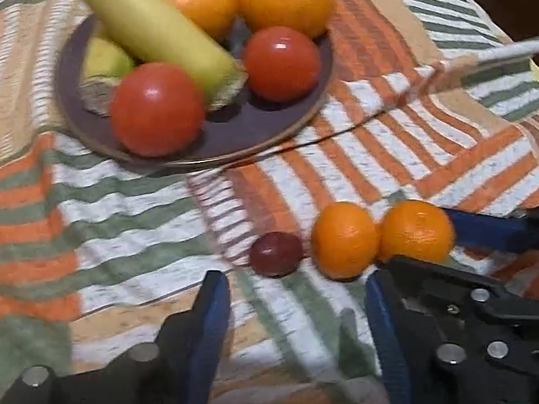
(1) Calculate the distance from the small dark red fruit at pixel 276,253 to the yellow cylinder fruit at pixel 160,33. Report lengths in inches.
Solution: Estimated: 5.3 inches.
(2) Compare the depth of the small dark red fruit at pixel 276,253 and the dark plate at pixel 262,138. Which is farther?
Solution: The dark plate.
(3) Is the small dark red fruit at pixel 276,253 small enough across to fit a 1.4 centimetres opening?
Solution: No
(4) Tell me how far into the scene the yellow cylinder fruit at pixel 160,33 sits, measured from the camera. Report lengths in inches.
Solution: Maybe 7.5 inches.
